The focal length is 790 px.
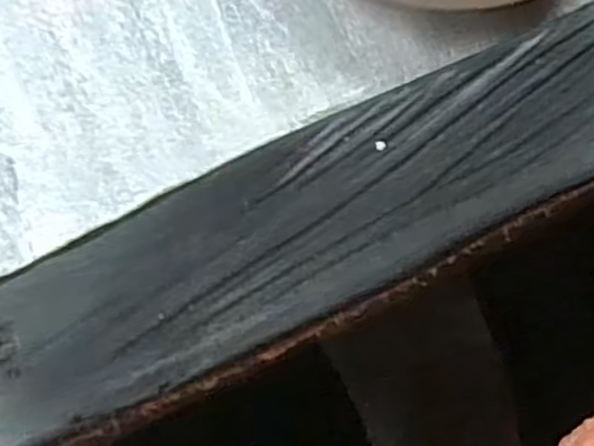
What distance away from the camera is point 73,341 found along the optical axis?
21.5 cm

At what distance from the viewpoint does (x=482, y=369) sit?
827 millimetres

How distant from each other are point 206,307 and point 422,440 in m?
0.67

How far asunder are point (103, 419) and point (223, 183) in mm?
65

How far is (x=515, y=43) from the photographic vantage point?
22.6 centimetres

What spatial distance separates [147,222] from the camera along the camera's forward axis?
0.722 ft

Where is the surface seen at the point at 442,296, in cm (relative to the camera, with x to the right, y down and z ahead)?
(15.4, 7.8, 83.7)

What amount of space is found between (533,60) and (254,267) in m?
0.10

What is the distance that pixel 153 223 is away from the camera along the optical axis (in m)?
0.22

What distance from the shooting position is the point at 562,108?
0.22 m

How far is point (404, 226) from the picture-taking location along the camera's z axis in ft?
0.70

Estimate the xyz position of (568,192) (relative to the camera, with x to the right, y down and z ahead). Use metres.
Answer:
(0.076, -0.008, 0.215)

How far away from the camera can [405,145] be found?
22.2 cm

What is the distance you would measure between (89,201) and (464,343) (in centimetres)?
66.4

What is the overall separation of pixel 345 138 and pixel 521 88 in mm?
54

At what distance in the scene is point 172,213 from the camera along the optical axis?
0.723 feet

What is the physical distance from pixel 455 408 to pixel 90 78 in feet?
2.19

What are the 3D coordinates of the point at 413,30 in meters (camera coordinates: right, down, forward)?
(0.036, -0.060, 0.241)
